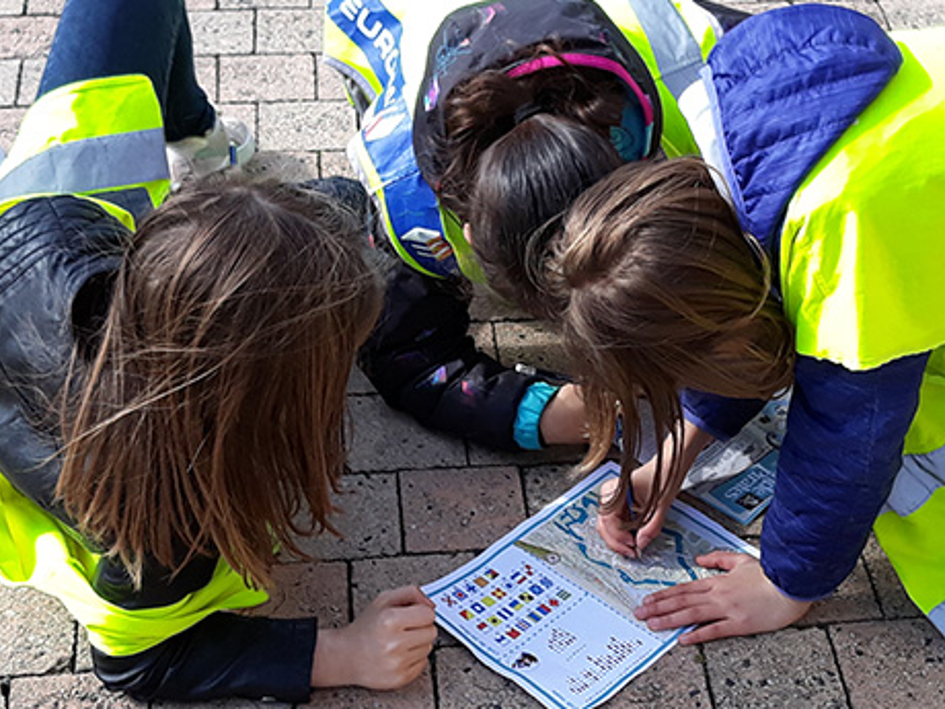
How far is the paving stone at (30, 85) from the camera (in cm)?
313.1
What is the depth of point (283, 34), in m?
3.357
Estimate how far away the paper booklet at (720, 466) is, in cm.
243.0
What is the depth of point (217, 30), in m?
3.334
